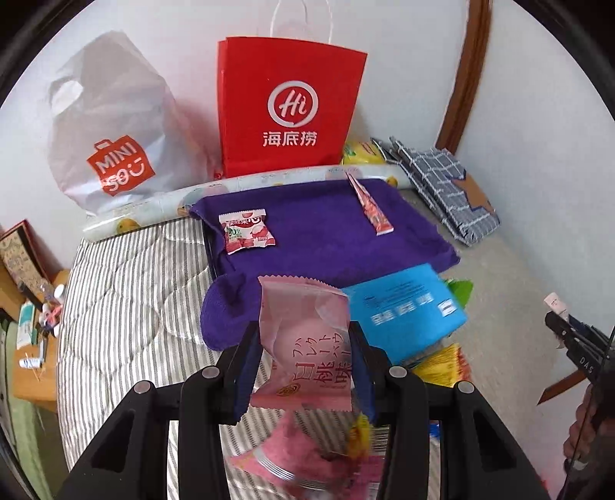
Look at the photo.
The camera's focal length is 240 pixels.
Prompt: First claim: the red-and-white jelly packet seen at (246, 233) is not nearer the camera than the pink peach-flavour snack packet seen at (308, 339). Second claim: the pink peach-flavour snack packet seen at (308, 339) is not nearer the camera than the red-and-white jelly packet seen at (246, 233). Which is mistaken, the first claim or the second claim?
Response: The second claim

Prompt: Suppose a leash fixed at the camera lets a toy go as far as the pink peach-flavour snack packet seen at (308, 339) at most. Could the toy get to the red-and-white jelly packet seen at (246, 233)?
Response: No

